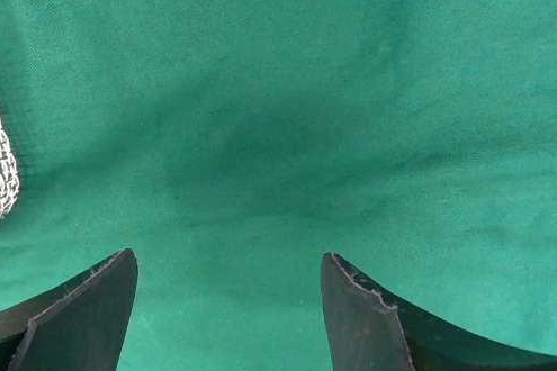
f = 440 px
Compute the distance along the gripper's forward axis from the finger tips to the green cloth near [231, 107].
About 2.7 in, forward only.
